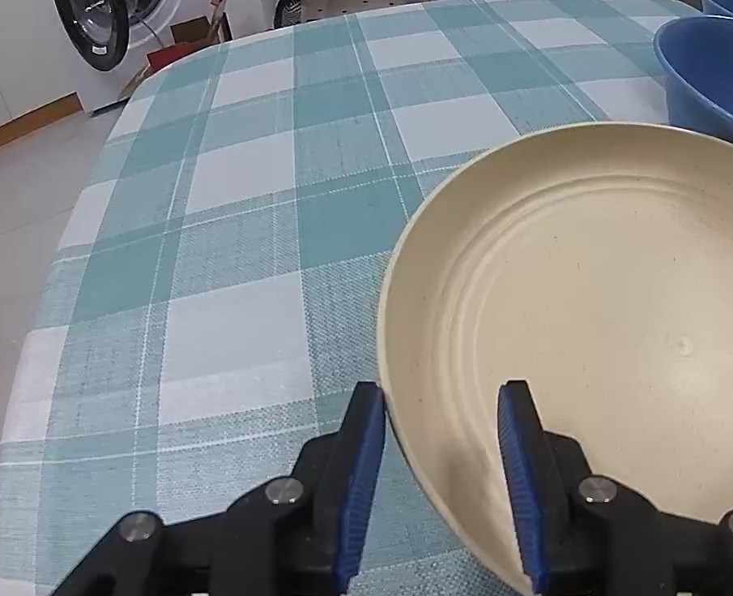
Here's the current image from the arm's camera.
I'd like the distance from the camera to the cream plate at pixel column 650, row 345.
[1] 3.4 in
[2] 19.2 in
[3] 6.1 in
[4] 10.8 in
3
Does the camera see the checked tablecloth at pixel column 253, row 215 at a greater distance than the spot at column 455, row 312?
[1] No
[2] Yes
2
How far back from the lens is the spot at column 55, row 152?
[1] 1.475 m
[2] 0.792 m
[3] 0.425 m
1
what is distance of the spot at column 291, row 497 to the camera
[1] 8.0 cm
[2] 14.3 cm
1
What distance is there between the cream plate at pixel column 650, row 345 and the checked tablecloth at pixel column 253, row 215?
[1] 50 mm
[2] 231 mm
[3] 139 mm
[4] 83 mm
2
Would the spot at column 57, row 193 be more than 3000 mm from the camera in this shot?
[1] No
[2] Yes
1
